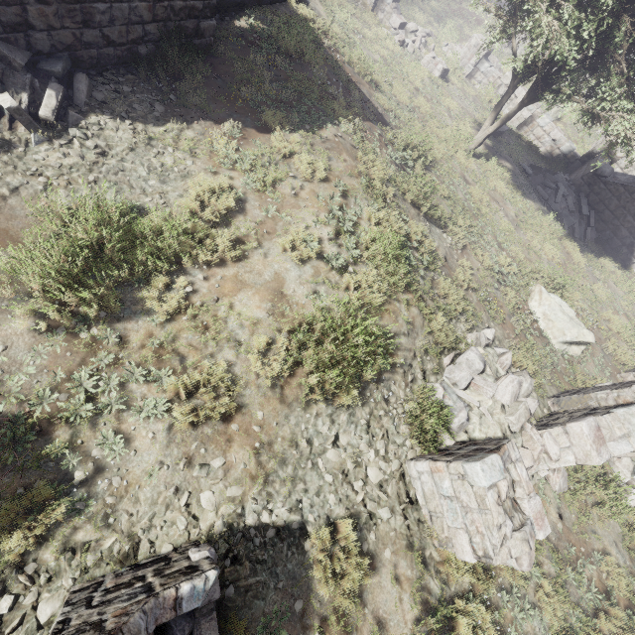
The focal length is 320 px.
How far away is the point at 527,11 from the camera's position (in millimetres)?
11531

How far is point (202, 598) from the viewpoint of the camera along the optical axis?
2828 mm

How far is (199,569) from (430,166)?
533 inches

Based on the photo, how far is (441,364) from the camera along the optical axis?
261 inches

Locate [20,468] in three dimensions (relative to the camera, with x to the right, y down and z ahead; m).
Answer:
(-3.39, 1.73, 3.62)

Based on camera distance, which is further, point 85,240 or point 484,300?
point 484,300

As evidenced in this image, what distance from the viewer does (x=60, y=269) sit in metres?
4.54

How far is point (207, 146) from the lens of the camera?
23.2 ft

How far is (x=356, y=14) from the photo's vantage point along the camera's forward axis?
16562 mm

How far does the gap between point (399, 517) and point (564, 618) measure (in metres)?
3.39

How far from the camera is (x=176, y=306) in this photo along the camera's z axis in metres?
5.25

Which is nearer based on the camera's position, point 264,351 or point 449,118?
point 264,351

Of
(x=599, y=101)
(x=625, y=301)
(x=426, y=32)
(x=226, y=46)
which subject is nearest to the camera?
(x=226, y=46)

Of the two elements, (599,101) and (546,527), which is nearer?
(546,527)

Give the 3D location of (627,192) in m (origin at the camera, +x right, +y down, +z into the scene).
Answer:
(14.97, -6.01, 15.33)

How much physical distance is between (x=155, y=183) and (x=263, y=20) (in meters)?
8.01

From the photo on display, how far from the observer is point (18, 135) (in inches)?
220

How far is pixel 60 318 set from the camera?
15.0 ft

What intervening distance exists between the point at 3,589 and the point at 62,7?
8867 mm

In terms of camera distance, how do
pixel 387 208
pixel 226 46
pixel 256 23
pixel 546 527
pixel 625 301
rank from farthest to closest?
pixel 625 301 > pixel 256 23 > pixel 226 46 > pixel 387 208 > pixel 546 527

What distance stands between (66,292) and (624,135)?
48.5 ft

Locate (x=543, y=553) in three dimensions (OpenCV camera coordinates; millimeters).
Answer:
(4191, 4375, 5895)

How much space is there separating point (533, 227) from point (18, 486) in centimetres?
1732
